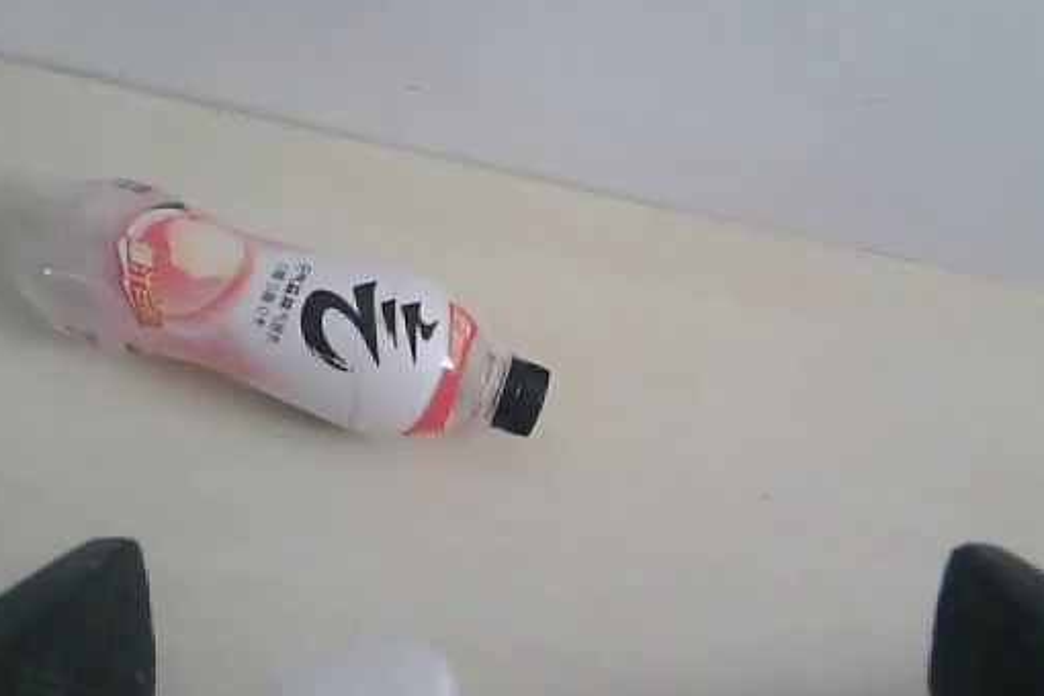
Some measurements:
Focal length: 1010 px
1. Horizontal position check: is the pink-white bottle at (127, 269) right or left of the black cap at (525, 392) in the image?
left
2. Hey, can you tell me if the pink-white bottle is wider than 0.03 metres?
yes
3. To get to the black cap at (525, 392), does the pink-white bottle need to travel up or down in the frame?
down
